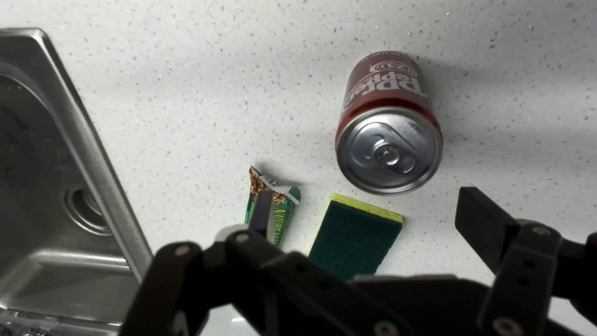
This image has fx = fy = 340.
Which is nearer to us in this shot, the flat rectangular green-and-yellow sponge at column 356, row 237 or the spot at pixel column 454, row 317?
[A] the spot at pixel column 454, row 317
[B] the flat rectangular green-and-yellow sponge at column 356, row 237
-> A
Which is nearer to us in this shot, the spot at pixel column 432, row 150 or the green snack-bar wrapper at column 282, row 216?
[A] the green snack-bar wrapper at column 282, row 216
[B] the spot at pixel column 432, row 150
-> B
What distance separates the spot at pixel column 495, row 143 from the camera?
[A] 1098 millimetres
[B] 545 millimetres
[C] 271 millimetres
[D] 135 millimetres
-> C
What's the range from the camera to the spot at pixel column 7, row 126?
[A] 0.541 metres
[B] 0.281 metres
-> A
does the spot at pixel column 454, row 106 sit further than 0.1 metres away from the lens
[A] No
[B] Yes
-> B
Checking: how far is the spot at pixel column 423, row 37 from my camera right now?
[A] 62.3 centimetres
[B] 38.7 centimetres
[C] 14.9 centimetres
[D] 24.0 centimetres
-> D
